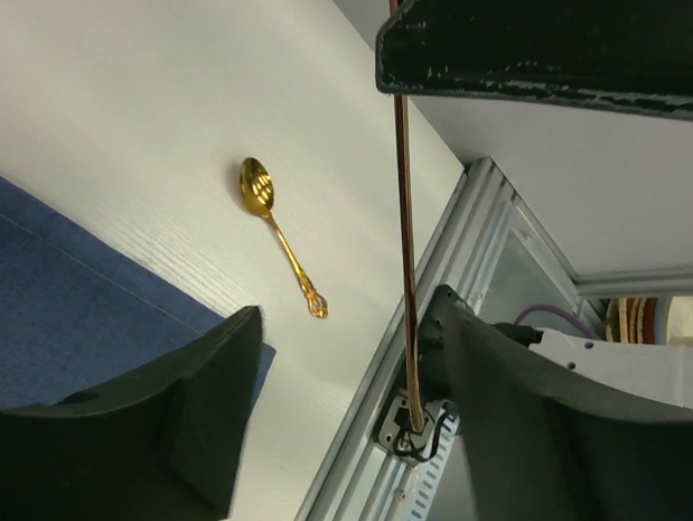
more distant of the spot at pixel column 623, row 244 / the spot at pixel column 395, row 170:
the spot at pixel column 623, row 244
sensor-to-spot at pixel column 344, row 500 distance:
0.417 m
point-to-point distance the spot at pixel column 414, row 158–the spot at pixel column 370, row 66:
0.117 m
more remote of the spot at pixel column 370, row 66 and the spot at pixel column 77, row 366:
the spot at pixel column 370, row 66
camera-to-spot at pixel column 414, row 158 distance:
0.529 m
